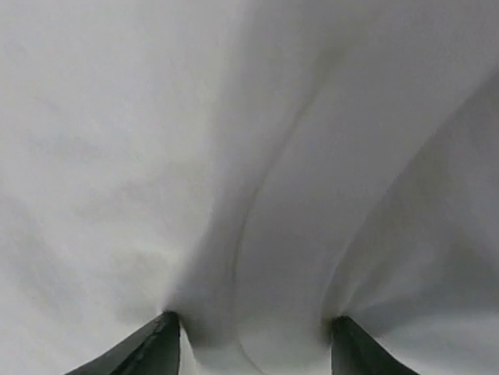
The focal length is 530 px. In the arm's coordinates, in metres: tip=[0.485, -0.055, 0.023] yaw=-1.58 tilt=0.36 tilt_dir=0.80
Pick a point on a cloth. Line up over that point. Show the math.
Cloth: at (266, 140)
Going straight down, the gripper lands at: (254, 322)
Offset right in the image ≈ 0.003 m
Offset up in the image ≈ 0.054 m
Image right, in the arm's axes = (cos(yaw), sin(yaw)) = (cos(-1.58), sin(-1.58)) = (-0.009, -1.000)
Image up, in the arm's axes = (-sin(yaw), cos(yaw)) = (1.000, -0.009)
Move = offset right × image right + offset up × image up = 0.003 × (-0.009, -1.000) + 0.054 × (1.000, -0.009) = (0.054, -0.003) m
Target = tip + move = (0.485, -0.055) + (0.054, -0.003) = (0.539, -0.058) m
Distance to move = √(0.054² + (-0.003)²) = 0.054 m
Lined up to begin with (within 0.02 m)? 0.054 ≥ 0.02, so no
